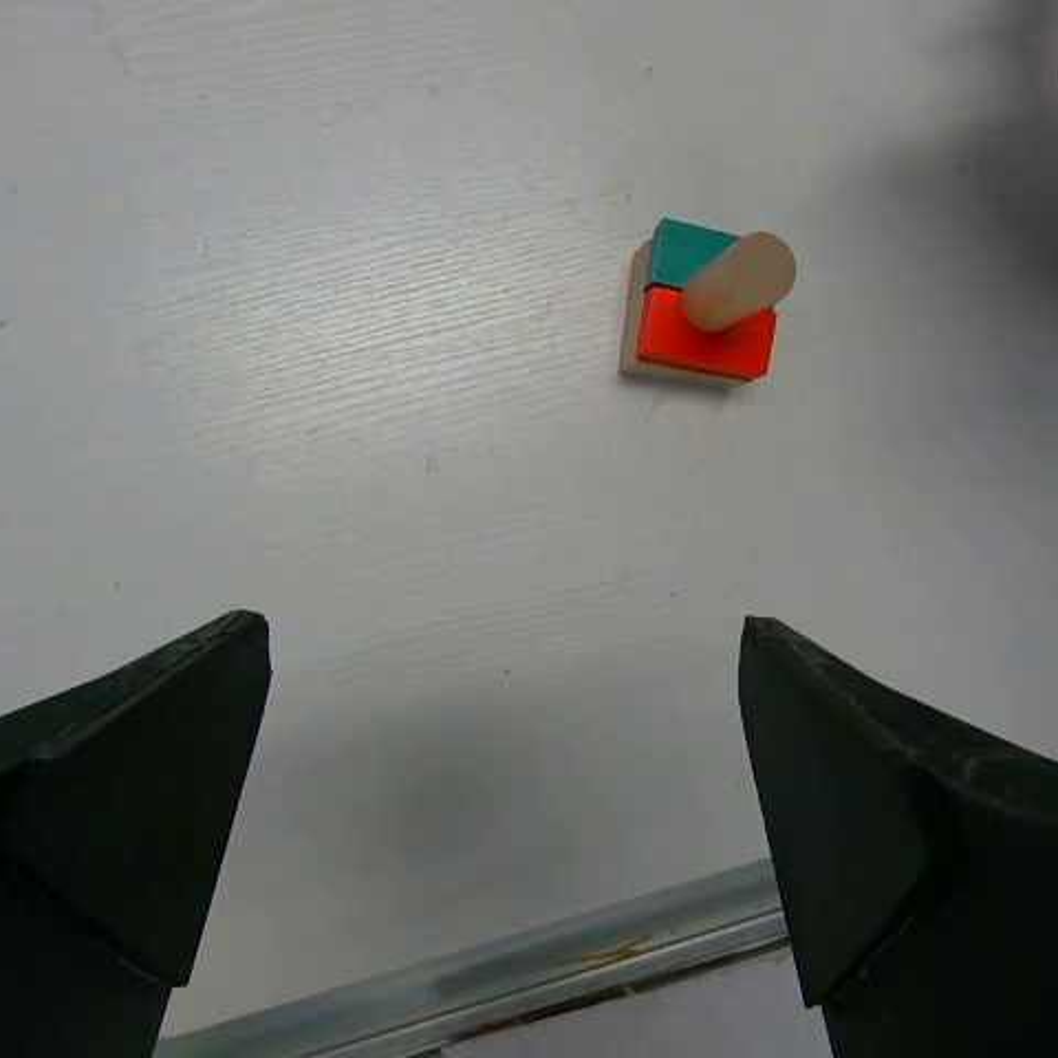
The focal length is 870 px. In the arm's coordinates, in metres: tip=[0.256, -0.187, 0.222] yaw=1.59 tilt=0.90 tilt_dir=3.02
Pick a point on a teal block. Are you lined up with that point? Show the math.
Teal block: at (686, 247)
Spot straight below the gripper: (435, 577)
Error right in the image ~ 0.091 m
Error up in the image ~ 0.126 m
Image right, in the arm's axes = (cos(yaw), sin(yaw)) = (cos(1.59), sin(1.59)) = (-0.019, 1.000)
Image up, in the arm's axes = (-sin(yaw), cos(yaw)) = (-1.000, -0.019)
Move = error right * image right + error up * image up = 0.091 * (-0.019, 1.000) + 0.126 * (-1.000, -0.019) = (-0.128, 0.089) m
New position = tip + move = (0.256, -0.187) + (-0.128, 0.089) = (0.128, -0.098) m
Distance to move = sqrt((-0.128)**2 + 0.089**2) = 0.156 m
Lined up (within 0.02 m)? 0.156 >= 0.02, so no
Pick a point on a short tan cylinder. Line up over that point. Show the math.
Short tan cylinder: at (750, 276)
Spot straight below the gripper: (435, 577)
Error right in the image ~ 0.097 m
Error up in the image ~ 0.101 m
Image right, in the arm's axes = (cos(yaw), sin(yaw)) = (cos(1.59), sin(1.59)) = (-0.019, 1.000)
Image up, in the arm's axes = (-sin(yaw), cos(yaw)) = (-1.000, -0.019)
Move = error right * image right + error up * image up = 0.097 * (-0.019, 1.000) + 0.101 * (-1.000, -0.019) = (-0.103, 0.095) m
New position = tip + move = (0.256, -0.187) + (-0.103, 0.095) = (0.153, -0.092) m
Distance to move = sqrt((-0.103)**2 + 0.095**2) = 0.140 m
Lined up before moving (within 0.02 m)? 0.140 >= 0.02, so no
